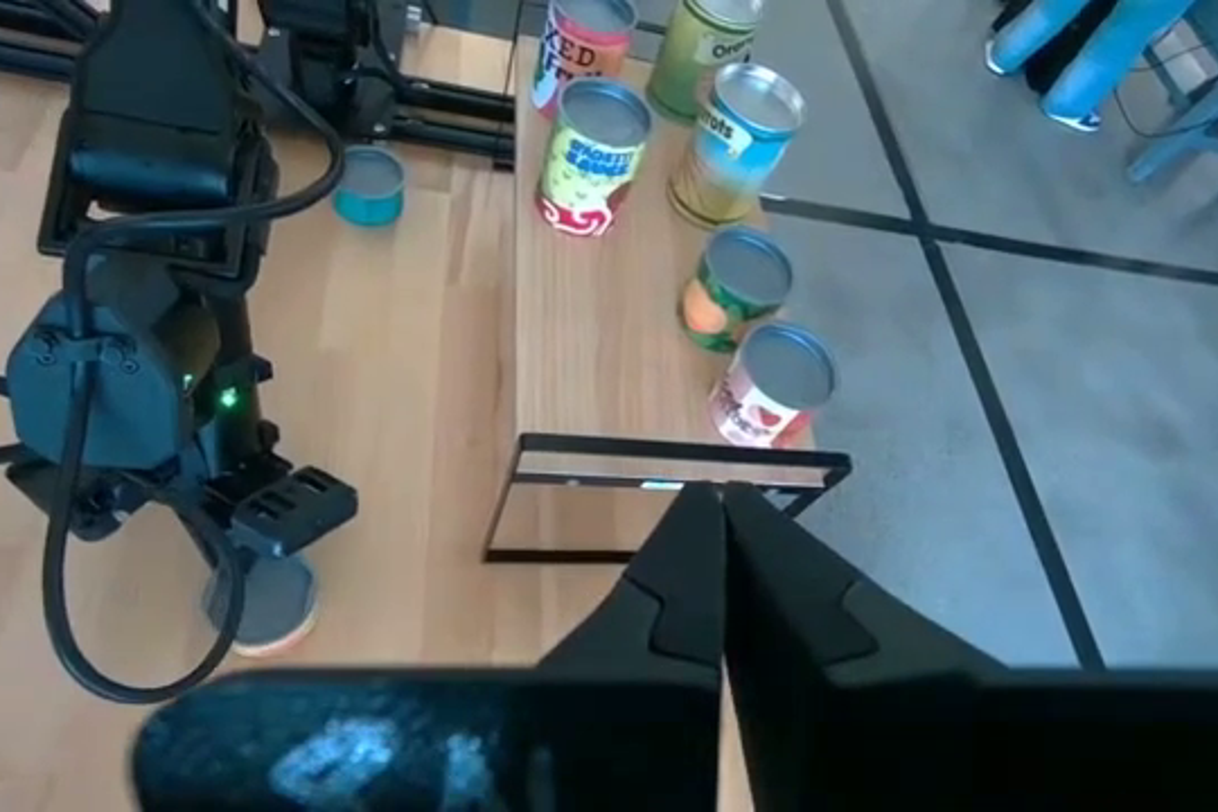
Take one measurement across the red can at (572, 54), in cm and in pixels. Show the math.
Real size ≈ 6.1 cm
Edges: (540, 48), (621, 65)
Apparent size = sqrt((621 - 540)^2 + (65 - 48)^2) = 83 px
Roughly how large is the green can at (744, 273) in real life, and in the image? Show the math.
Real size ≈ 8.5 cm
Edges: (708, 348), (765, 233)
Apparent size = sqrt((765 - 708)^2 + (348 - 233)^2) = 128 px
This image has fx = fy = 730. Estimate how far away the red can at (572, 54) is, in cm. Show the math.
Distance = focal length * real size / apparent size = 730 * 6.1 / 83 = 53.7 cm
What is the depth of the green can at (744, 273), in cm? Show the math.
Distance = focal length * real size / apparent size = 730 * 8.5 / 128 = 48.5 cm
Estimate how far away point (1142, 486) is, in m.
2.047
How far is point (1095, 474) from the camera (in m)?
2.015
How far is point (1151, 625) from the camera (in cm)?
179.9
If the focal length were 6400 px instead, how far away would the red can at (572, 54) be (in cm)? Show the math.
Distance = focal length * real size / apparent size = 6400 * 6.1 / 83 = 470.4 cm
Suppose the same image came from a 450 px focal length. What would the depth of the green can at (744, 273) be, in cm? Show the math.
Distance = focal length * real size / apparent size = 450 * 8.5 / 128 = 29.9 cm
